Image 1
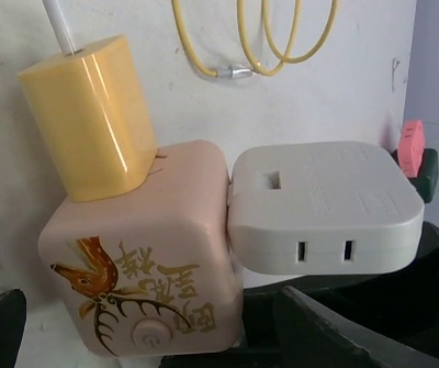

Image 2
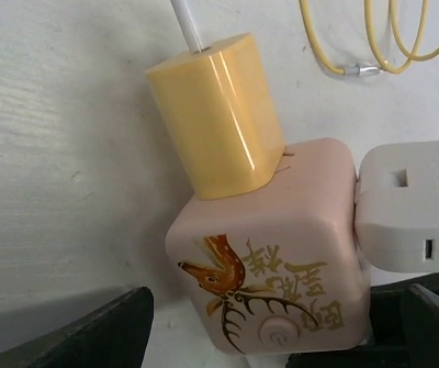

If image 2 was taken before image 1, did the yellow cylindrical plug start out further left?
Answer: no
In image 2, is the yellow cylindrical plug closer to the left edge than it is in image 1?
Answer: no
